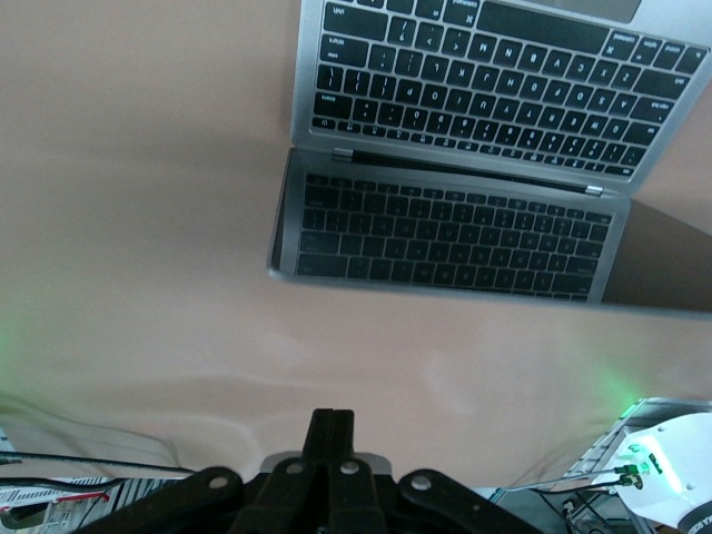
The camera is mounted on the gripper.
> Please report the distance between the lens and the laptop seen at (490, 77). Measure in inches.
about 12.1 in
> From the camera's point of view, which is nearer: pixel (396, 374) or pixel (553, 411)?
pixel (396, 374)
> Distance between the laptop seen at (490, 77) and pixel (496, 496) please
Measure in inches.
about 28.1 in
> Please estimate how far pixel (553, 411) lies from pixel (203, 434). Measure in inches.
about 18.7 in
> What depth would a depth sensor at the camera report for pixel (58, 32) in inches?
about 10.8 in
